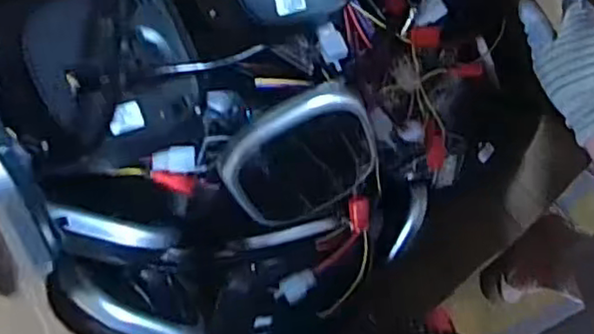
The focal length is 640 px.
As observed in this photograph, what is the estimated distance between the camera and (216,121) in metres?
0.52

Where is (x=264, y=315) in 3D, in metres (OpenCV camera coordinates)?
(-0.023, 0.133, 0.627)

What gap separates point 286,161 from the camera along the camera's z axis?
49.0 centimetres

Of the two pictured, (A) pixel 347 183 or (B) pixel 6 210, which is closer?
(B) pixel 6 210

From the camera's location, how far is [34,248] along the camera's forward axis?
17.71 inches

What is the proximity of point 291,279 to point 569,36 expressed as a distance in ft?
1.07

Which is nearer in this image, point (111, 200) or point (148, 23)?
point (148, 23)

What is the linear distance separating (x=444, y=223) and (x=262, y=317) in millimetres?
271

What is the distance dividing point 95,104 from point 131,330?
172 mm

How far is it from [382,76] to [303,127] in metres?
0.11

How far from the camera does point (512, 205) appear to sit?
0.73m

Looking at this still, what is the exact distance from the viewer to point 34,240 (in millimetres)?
444

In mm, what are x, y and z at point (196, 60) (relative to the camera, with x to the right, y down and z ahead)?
(-70, -79, 488)

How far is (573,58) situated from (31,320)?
445 mm

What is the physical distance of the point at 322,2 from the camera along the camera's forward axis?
0.46m

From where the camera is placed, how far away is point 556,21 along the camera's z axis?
48.0 centimetres

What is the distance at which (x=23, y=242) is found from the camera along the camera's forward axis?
1.447ft

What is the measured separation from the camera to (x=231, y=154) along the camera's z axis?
1.552 feet

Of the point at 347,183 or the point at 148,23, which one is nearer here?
the point at 148,23

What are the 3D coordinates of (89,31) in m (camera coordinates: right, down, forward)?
(-0.129, -0.090, 0.447)

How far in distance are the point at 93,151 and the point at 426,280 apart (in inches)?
18.08
